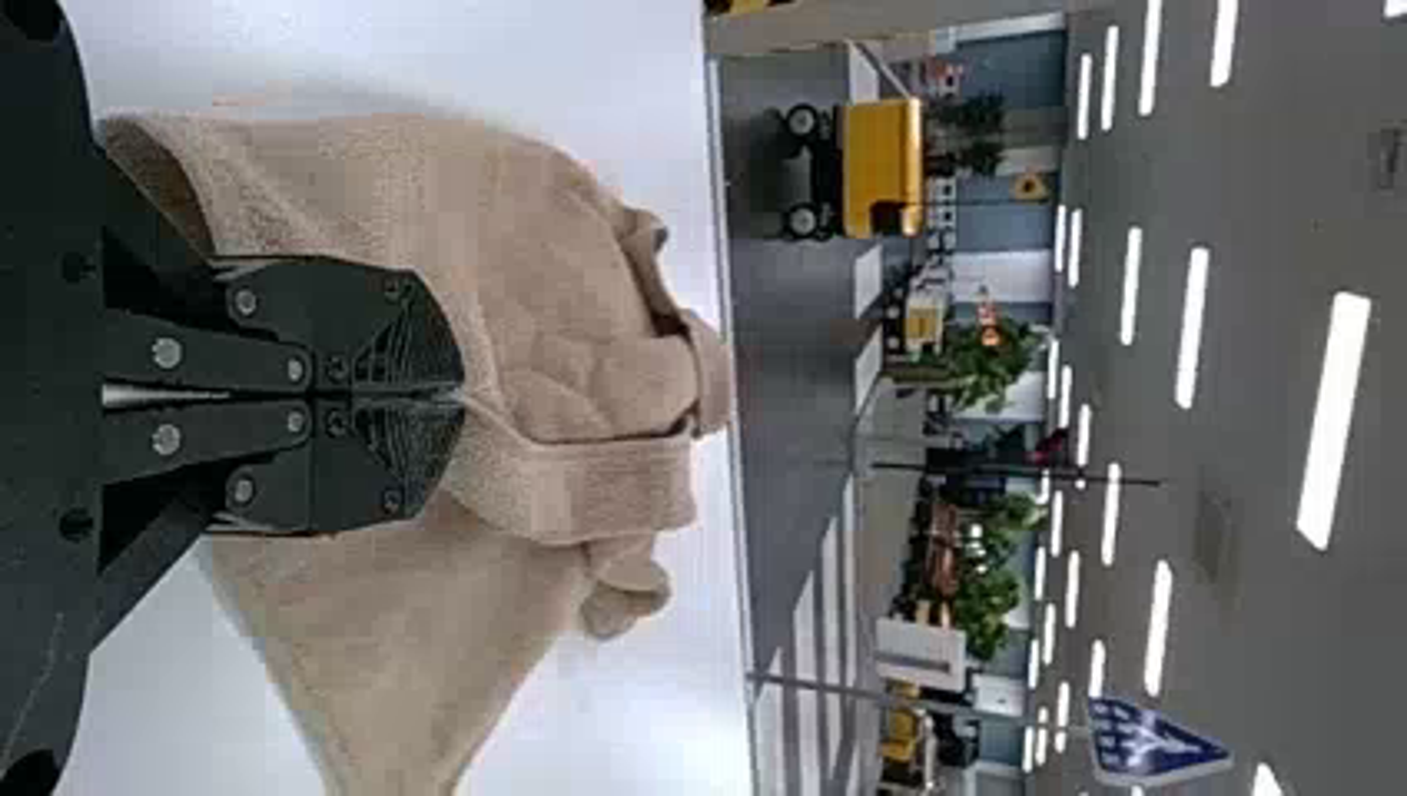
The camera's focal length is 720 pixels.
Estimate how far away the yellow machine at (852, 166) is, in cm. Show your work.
Actual size ≈ 69.1 cm
Opposite edges: (852, 107), (852, 237)
Size in pixels = 237 - 107 = 130 px
Distance = focal length · actual size / size in pixels = 720 · 69.1 / 130 = 382.7 cm
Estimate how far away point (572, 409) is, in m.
0.324
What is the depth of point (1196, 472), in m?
5.527
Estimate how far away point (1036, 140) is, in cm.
1232.3
